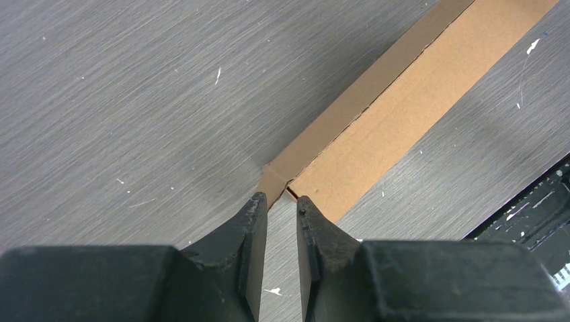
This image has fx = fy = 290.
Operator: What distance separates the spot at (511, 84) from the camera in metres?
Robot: 0.408 meters.
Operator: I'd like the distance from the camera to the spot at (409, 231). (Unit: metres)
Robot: 0.389 meters.
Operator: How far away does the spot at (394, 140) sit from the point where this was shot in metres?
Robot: 0.210 meters.
